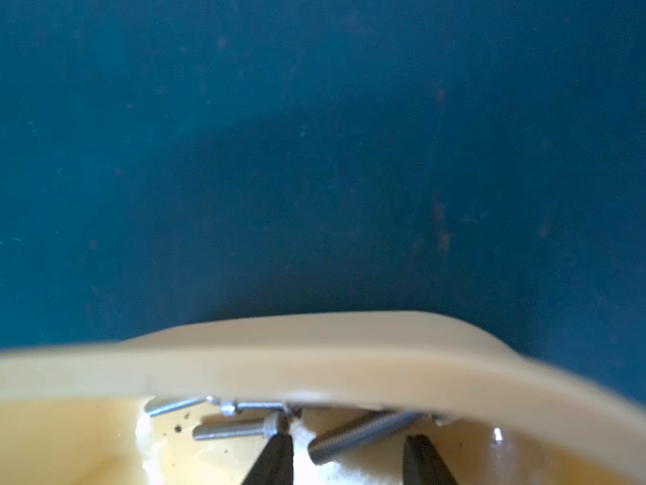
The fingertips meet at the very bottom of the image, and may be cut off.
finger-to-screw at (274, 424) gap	2.1cm
